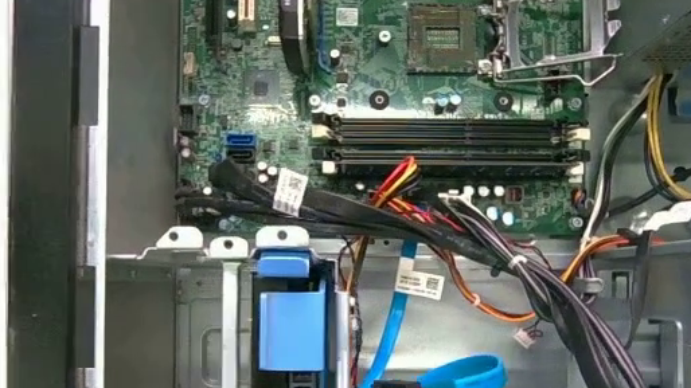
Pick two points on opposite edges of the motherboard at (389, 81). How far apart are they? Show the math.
Actual span ≈ 24.2 cm
Edge pixels: (181, 74), (586, 88)
Span in pixels = √((586 − 181)² + (88 − 74)²) = 405 px
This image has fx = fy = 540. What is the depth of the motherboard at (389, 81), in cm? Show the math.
Distance from the camera = focal length × actual span / span in pixels = 540 × 24.2 / 405 = 32.3 cm
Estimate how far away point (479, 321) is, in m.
0.332
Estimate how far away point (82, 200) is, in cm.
16.5
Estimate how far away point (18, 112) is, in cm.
16.1
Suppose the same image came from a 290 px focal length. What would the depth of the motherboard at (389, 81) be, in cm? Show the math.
Distance from the camera = focal length × actual span / span in pixels = 290 × 24.2 / 405 = 17.3 cm
